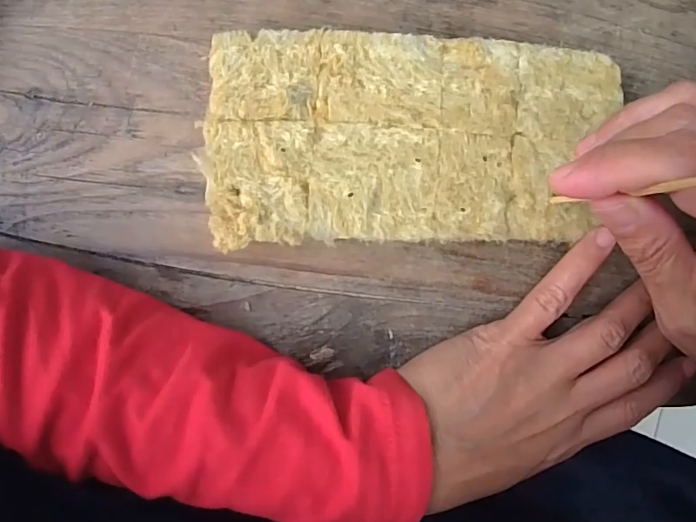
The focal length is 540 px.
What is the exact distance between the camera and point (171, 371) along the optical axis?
16.6 centimetres

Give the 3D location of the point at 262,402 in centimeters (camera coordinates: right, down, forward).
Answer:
(-2.9, 4.7, 17.2)

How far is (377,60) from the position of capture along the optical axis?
17.0 centimetres

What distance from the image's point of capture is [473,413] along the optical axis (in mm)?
183

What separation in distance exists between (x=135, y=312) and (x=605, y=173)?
0.153 metres

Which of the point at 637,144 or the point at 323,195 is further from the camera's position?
the point at 323,195

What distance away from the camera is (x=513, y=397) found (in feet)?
0.604

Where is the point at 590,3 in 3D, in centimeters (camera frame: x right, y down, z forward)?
(10.1, -10.8, 19.0)

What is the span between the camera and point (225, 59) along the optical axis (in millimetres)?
168

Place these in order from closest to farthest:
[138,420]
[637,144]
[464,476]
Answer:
1. [637,144]
2. [138,420]
3. [464,476]

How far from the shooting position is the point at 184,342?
0.572ft

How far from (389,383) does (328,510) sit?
5.1cm

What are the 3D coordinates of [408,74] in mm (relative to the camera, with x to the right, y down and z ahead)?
(20, -63, 171)

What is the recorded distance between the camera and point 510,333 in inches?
7.40

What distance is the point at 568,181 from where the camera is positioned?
13.7cm

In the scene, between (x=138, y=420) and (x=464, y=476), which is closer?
(x=138, y=420)

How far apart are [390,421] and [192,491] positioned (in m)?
0.073

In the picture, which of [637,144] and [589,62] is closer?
[637,144]

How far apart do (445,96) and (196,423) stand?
13.5 centimetres

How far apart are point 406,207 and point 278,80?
0.060 meters

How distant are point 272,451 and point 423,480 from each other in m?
0.053

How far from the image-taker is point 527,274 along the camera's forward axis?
7.97 inches

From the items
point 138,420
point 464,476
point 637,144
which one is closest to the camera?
point 637,144
